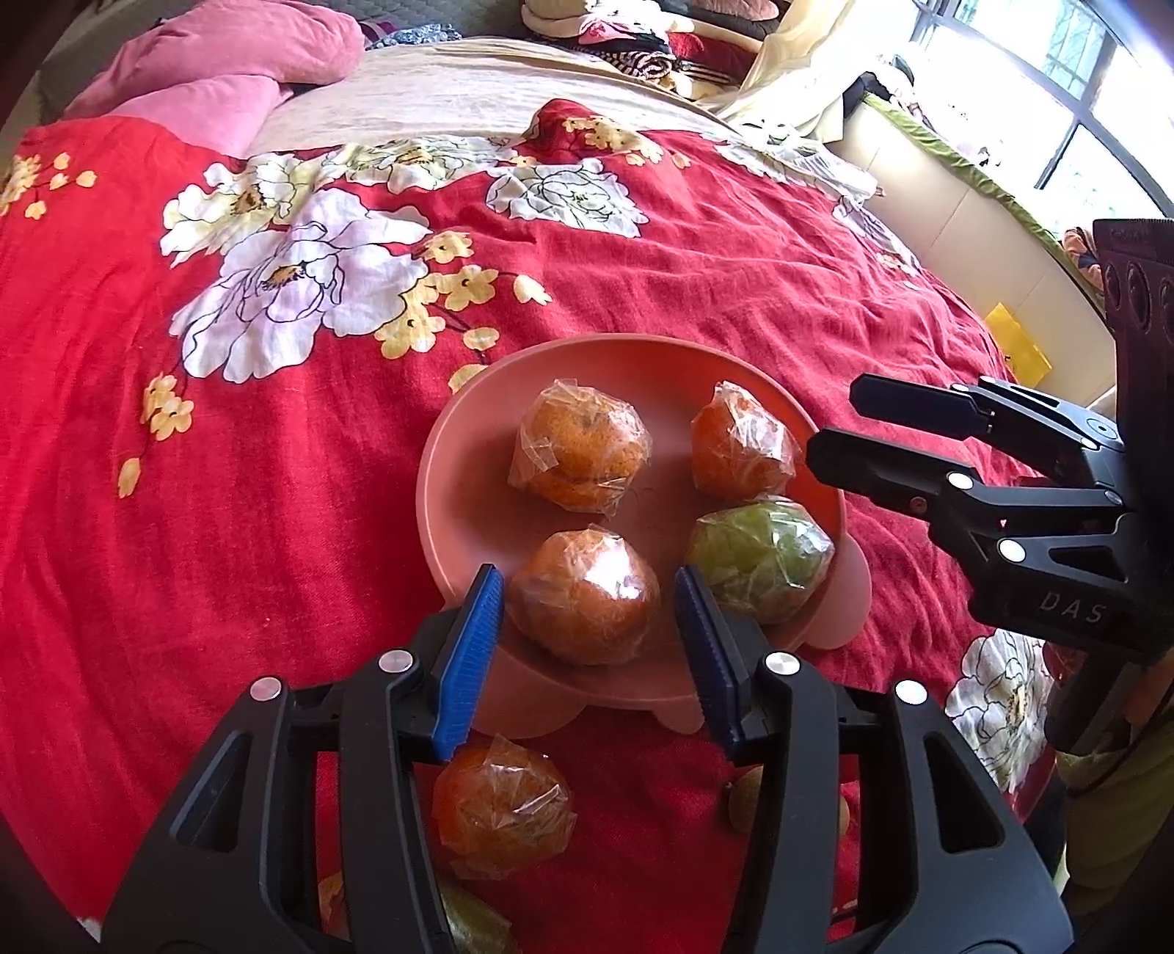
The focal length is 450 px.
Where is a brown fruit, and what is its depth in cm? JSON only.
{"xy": [585, 597], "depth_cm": 11.6}
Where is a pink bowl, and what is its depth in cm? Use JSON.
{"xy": [470, 514], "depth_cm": 14.2}
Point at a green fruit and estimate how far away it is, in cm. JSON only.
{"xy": [764, 555], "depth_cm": 12.8}
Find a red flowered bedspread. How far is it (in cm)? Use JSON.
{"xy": [234, 352], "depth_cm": 15.3}
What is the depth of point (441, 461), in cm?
13.8
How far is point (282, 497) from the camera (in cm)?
12.9
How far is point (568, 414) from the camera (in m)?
0.144
